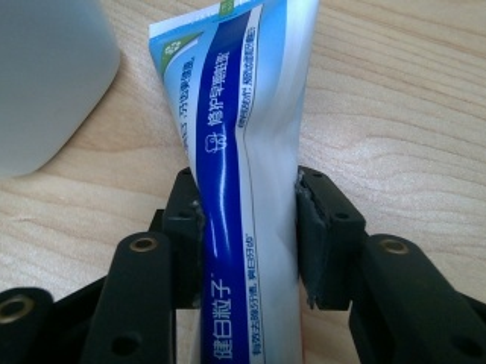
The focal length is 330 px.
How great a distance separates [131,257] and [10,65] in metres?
0.06

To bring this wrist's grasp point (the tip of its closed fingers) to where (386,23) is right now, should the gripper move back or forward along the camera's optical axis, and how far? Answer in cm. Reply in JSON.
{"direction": "forward", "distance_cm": 1.9}

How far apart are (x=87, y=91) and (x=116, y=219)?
0.04 m

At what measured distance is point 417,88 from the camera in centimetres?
12.7

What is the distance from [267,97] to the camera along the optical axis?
7.8cm

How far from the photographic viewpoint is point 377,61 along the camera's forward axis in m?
0.13

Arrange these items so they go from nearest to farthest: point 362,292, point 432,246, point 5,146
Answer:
point 362,292, point 5,146, point 432,246

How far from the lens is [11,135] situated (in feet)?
0.29

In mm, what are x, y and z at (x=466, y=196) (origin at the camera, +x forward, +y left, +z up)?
(120, -78, -5)

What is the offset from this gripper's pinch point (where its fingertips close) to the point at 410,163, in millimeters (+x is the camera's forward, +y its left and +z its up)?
(9, -58, 13)

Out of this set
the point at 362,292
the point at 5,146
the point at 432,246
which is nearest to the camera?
the point at 362,292

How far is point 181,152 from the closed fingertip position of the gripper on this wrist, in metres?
0.03

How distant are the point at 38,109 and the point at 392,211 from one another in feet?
0.39

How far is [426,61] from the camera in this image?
129 mm

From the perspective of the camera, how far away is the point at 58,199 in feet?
0.37

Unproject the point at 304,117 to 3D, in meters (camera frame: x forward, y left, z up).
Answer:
(0.123, -0.022, 0.024)

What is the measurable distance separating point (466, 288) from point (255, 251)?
0.08m

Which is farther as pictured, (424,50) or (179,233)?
(424,50)

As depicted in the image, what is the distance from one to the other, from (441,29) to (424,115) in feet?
0.12

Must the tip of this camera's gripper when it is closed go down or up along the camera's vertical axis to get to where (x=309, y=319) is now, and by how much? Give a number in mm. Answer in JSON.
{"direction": "down", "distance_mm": 39}

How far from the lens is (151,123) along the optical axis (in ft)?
0.39

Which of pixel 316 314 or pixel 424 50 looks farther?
pixel 424 50

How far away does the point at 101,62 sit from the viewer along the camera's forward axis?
10.6cm

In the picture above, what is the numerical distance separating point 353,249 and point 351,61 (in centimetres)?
8.3

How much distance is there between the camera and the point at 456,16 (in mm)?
134

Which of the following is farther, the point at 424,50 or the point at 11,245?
the point at 424,50

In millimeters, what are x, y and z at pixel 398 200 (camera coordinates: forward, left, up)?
(119, -54, -7)
